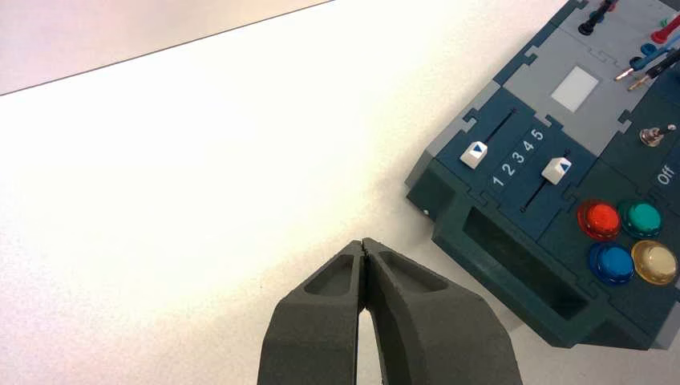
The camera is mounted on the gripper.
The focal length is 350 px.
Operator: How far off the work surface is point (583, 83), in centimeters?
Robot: Approx. 8.6cm
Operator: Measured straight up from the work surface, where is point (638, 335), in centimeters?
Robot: Approx. 8.6cm
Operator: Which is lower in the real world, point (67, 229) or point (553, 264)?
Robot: Point (67, 229)
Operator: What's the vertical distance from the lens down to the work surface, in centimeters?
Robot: Approx. 34.2cm
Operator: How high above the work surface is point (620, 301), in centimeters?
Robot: Approx. 8.6cm
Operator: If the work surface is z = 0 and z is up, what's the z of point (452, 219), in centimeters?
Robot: Approx. 8.6cm
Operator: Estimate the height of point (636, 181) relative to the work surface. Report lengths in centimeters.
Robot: Approx. 8.6cm
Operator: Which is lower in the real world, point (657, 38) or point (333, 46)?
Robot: Point (333, 46)
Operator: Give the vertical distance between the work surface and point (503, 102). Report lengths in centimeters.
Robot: Approx. 8.7cm
